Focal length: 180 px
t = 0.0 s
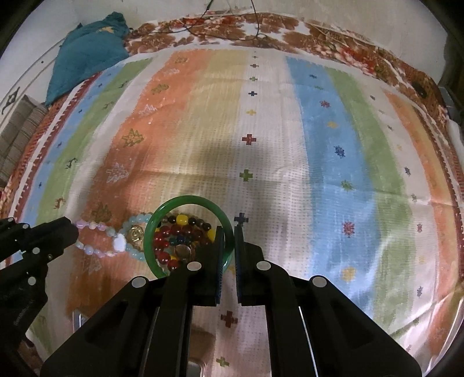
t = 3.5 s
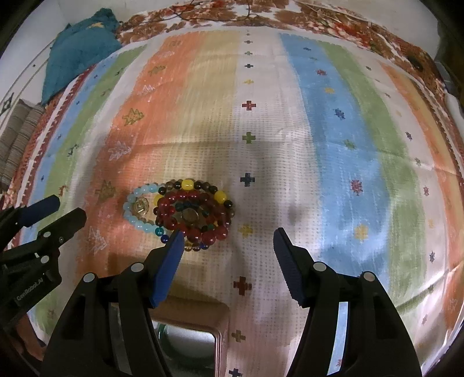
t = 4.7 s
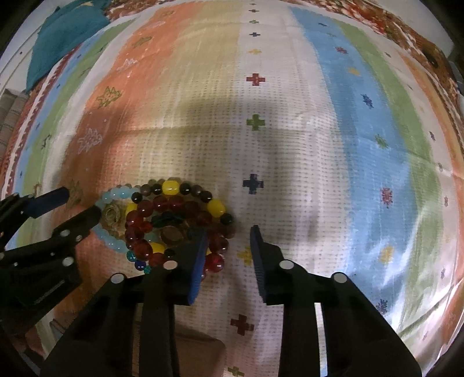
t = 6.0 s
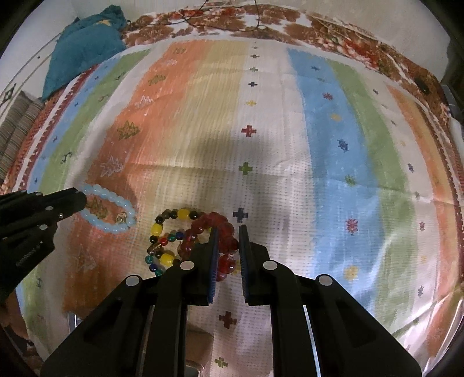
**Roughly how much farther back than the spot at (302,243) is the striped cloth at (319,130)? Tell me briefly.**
About 6 centimeters.

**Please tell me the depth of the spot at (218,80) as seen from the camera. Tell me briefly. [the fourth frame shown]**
28 centimeters.

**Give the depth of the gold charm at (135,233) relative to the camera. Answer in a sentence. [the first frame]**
The gold charm at (135,233) sits about 19 centimeters away.

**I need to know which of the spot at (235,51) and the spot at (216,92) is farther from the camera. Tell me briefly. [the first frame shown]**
Probably the spot at (235,51).

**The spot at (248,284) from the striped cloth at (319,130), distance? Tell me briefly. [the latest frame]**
Just about 24 centimeters.

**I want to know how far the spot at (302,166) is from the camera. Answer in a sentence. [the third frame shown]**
The depth is 14 centimeters.

